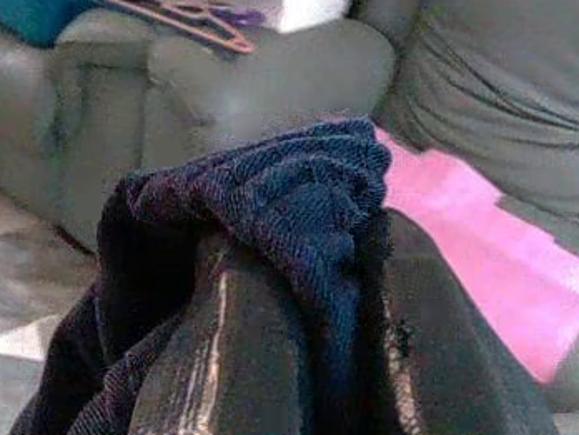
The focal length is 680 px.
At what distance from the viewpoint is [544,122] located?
3.840 ft

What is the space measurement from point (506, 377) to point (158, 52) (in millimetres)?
1150

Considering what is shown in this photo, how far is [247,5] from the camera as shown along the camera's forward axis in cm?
118.0

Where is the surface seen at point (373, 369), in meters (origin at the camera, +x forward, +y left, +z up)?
(0.063, -0.008, -0.014)

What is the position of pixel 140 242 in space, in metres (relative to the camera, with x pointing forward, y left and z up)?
(0.096, 0.021, -0.004)

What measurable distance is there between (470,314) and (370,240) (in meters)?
0.014

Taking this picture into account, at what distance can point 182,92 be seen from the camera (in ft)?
3.610

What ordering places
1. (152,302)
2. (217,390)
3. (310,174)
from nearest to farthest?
(217,390) < (310,174) < (152,302)

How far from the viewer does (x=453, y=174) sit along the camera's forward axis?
110.5cm

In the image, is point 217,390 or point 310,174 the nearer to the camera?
point 217,390

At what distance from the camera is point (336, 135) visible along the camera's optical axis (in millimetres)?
87

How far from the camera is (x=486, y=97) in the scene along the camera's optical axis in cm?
121.3

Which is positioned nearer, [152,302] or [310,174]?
[310,174]

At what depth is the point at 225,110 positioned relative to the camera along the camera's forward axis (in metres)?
1.069

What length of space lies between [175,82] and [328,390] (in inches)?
43.05

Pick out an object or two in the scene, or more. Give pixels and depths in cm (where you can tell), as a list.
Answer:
- pink cloth [486,252]
- navy cloth [262,194]: 7.4 cm

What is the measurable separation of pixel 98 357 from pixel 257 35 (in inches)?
42.90

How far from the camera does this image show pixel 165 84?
113.4 centimetres
